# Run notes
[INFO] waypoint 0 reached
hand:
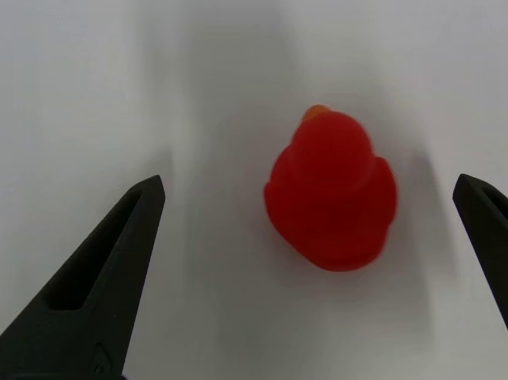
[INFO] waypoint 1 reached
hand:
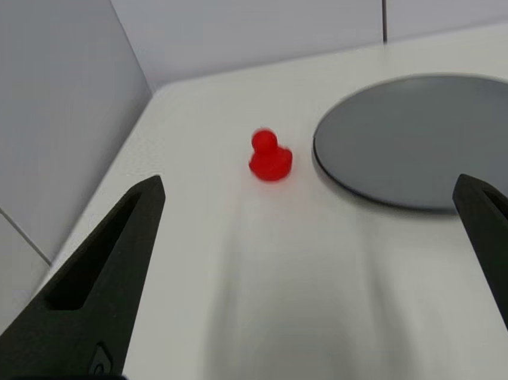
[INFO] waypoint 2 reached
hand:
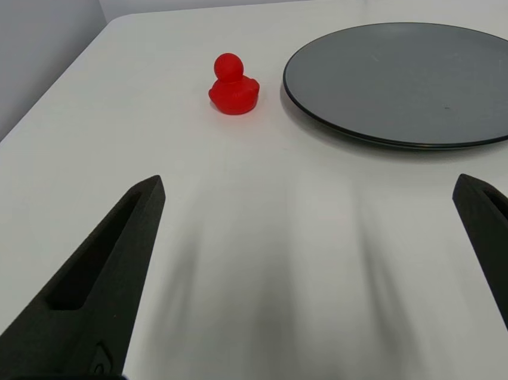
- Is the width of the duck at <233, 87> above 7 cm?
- nope
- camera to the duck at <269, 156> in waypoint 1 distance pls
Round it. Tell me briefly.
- The depth of the duck at <269, 156> in waypoint 1 is 38 cm.
